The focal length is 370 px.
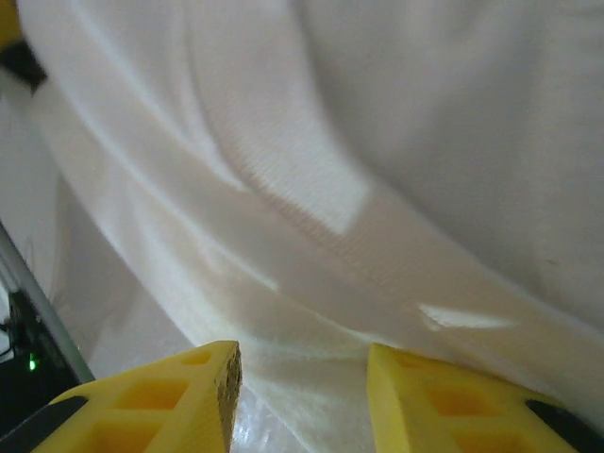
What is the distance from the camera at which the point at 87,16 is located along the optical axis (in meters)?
0.170

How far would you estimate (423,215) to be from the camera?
0.083 m

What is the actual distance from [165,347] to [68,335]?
152 mm

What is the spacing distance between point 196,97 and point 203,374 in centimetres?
9.4

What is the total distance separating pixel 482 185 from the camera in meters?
0.075

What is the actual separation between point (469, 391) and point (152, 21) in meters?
0.157

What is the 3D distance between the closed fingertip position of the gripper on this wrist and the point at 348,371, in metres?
0.017

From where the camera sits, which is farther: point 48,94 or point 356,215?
point 48,94

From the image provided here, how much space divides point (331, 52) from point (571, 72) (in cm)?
5.1

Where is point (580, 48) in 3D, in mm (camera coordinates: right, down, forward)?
(47, -30, 61)

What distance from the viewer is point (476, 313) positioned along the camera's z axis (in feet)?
0.255

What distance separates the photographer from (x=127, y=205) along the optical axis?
179mm

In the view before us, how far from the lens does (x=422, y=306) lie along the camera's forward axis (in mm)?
85

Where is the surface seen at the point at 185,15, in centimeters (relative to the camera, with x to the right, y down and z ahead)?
(-4.0, -7.3, 12.7)

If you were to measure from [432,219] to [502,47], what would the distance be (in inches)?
1.40

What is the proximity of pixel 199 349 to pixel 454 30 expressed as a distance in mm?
87

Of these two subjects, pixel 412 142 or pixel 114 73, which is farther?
pixel 114 73

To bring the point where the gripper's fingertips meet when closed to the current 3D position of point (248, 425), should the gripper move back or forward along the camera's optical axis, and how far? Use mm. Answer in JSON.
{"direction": "forward", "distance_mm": 49}

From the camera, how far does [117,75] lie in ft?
0.533

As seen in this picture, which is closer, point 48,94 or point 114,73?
point 114,73

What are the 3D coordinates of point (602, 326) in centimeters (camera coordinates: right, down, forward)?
(5.4, 1.8, 6.6)

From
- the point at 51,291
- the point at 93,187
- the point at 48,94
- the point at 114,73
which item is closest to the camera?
the point at 114,73

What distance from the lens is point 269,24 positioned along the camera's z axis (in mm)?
103

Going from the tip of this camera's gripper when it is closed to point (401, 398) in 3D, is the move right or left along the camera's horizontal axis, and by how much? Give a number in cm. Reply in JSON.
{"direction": "right", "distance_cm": 1.7}

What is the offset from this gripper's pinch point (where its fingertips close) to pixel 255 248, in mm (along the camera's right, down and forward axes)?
(-16, -27, 23)

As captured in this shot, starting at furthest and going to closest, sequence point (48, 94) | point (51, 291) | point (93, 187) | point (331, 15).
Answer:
1. point (51, 291)
2. point (48, 94)
3. point (93, 187)
4. point (331, 15)

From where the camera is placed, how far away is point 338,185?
0.095 metres
